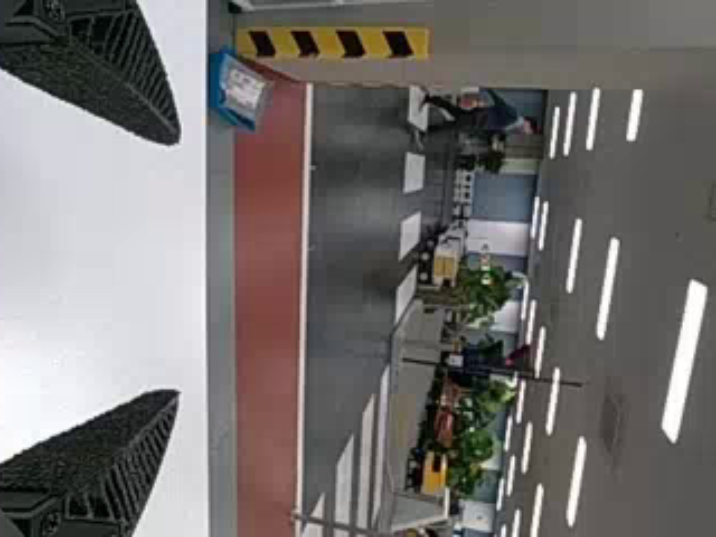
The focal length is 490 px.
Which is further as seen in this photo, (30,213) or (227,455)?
(227,455)

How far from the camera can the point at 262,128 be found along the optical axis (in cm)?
245.3

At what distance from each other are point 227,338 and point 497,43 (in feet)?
5.625

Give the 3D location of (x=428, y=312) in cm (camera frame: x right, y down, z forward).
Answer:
(139.3, 85.9, 952.7)

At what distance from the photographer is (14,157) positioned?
0.286 meters

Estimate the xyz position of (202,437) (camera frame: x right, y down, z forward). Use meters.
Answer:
(-0.162, 0.177, 0.511)

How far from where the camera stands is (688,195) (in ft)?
12.827

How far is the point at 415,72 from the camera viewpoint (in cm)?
226.3

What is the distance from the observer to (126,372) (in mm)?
395

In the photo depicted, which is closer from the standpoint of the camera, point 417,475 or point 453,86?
point 453,86

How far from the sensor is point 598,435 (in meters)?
5.780

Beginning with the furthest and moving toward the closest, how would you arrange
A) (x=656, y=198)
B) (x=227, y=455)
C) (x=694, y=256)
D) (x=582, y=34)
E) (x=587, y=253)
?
1. (x=587, y=253)
2. (x=656, y=198)
3. (x=694, y=256)
4. (x=227, y=455)
5. (x=582, y=34)

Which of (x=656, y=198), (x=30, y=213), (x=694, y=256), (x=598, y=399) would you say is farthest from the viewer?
(x=598, y=399)

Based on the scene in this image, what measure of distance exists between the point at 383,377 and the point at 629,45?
17.487ft

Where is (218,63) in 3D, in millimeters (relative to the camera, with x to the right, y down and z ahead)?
(-524, -770, 1824)

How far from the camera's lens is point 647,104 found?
515.5cm

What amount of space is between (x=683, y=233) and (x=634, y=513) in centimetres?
258.6

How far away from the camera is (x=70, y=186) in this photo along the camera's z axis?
1.065 ft

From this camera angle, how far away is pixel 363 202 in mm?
4608

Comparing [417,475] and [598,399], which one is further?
[417,475]

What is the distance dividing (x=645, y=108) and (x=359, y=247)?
361.8cm

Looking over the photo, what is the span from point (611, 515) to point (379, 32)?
5.320 meters

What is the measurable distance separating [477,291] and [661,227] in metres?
4.864
